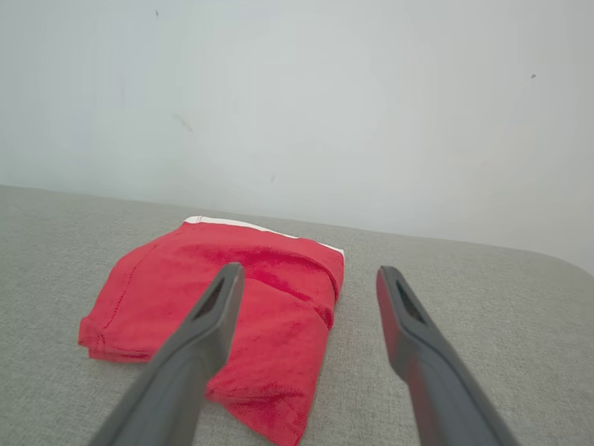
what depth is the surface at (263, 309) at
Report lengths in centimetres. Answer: 22.3 cm.
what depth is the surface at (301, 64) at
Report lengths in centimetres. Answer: 50.6 cm.
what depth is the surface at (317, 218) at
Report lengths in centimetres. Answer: 62.0 cm.
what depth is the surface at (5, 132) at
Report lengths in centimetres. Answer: 67.4 cm.
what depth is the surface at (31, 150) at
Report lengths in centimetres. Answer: 68.0 cm.
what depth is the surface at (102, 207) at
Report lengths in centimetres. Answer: 43.7 cm.
